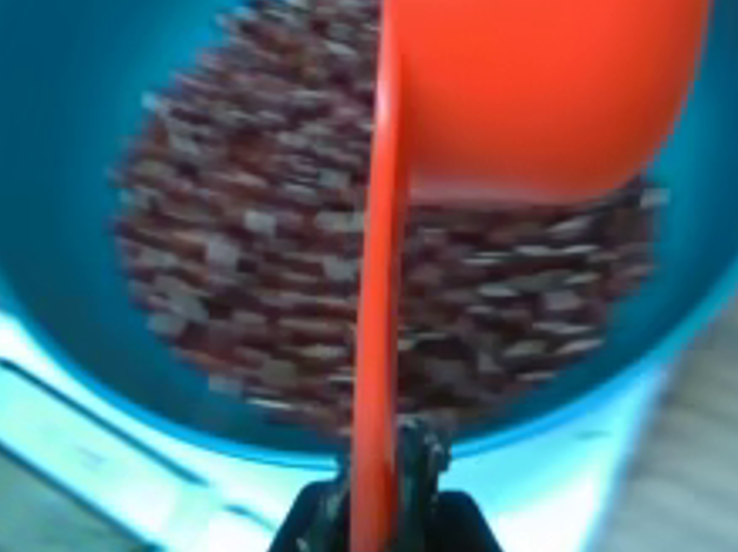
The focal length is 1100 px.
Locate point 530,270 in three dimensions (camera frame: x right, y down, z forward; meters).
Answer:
(0.035, -0.001, 0.235)

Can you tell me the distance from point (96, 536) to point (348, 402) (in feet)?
0.26

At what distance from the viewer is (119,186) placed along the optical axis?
0.26 m

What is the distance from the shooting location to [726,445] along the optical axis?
0.884 ft

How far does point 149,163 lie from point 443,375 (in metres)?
0.09

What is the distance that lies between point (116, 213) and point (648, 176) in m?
0.12

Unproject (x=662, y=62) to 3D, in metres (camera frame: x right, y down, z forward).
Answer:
(0.026, -0.019, 0.094)

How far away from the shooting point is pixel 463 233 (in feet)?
0.77

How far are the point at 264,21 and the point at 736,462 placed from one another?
0.523 feet

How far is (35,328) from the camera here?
19.4 cm

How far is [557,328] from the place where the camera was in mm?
233

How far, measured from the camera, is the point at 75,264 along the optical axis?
23.5cm

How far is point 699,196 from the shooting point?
23.5cm

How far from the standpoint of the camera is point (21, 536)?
26.8 centimetres

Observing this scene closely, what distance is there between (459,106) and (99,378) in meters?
0.12

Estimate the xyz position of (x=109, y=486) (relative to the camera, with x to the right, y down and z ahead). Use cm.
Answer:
(-6.0, 4.8, 26.7)

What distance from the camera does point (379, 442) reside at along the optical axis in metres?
0.08
